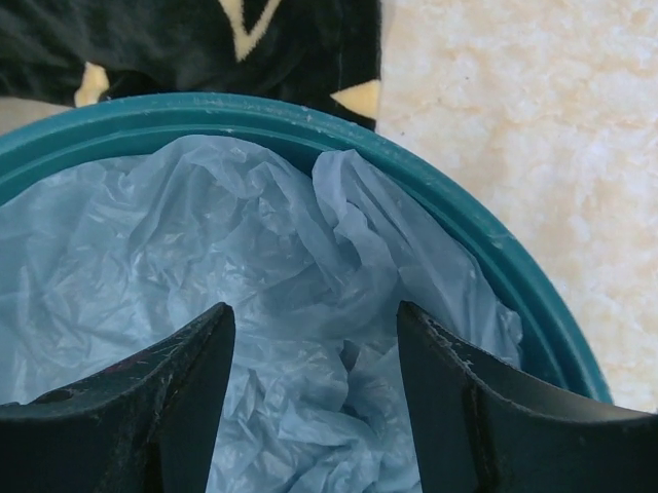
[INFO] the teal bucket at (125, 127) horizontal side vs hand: Left.
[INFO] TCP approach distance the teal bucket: 3.1 centimeters.
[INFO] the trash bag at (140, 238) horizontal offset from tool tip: 6.2 centimeters left.
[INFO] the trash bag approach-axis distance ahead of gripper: 2.3 centimeters.
